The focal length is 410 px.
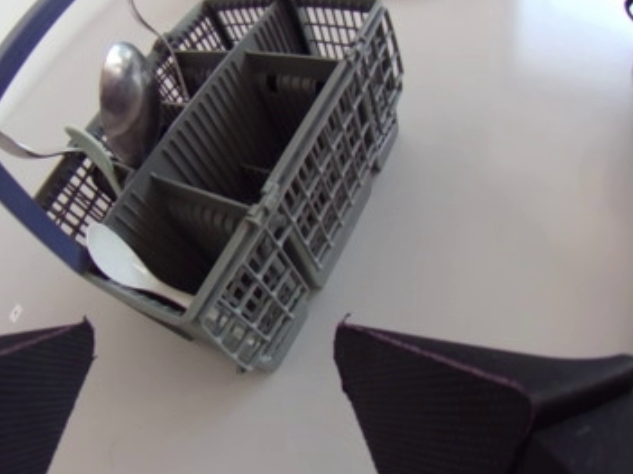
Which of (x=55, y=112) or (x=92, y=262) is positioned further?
(x=55, y=112)

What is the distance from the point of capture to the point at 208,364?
0.848 ft

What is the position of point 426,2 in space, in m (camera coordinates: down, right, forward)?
(-0.257, 0.140, 0.399)

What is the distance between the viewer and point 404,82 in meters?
0.34

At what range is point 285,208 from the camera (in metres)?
0.18

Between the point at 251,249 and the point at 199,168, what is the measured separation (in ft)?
0.27

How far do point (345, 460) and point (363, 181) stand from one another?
170 mm

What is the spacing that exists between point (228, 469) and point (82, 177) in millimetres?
212

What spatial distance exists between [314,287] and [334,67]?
0.14 meters

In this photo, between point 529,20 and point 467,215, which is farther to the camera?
point 529,20

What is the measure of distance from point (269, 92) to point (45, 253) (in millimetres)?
283

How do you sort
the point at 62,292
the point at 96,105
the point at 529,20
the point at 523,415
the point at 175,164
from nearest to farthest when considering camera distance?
the point at 523,415, the point at 175,164, the point at 62,292, the point at 529,20, the point at 96,105

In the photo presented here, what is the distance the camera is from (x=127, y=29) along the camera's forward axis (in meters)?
0.55

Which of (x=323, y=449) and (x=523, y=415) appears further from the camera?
(x=323, y=449)

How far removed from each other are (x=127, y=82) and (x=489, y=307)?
9.22 inches

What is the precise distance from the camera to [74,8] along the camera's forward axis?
0.60 m

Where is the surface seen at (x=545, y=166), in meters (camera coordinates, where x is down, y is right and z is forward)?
(-0.050, 0.177, 0.273)

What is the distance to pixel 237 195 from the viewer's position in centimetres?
26.7

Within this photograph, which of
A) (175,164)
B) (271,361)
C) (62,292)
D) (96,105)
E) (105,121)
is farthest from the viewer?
(96,105)

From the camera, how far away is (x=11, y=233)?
0.38 m

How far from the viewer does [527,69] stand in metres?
0.32

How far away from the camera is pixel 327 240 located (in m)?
0.23

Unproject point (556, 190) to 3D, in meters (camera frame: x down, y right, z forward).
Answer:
(-0.032, 0.180, 0.263)
